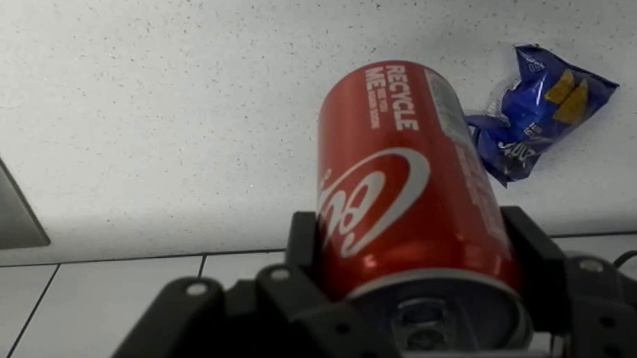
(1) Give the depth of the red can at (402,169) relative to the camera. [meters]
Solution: The camera is 0.138 m from the red can at (402,169).
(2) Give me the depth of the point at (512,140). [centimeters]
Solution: The camera is 44.9 cm from the point at (512,140).
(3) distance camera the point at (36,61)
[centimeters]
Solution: I'd say 50.6 cm.
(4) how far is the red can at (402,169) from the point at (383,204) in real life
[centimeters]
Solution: Close to 1.3 cm.
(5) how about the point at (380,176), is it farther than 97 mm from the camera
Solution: yes
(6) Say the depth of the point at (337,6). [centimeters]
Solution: It's 45.4 cm away.
